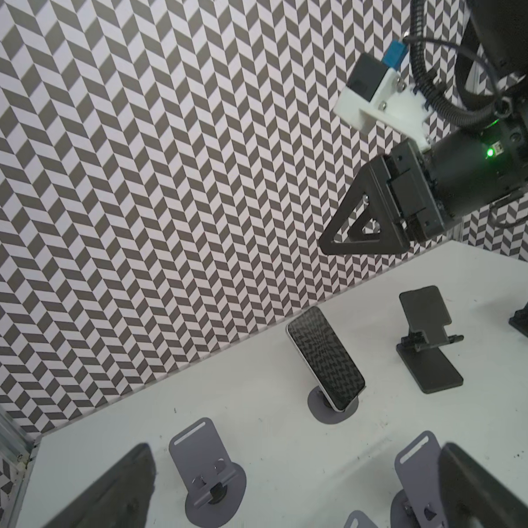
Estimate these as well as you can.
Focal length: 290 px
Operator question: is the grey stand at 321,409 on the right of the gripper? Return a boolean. True
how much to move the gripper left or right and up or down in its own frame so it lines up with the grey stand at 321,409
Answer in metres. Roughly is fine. Right 0.06 m; down 0.30 m.
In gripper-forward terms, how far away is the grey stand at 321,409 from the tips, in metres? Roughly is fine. 0.28 m.
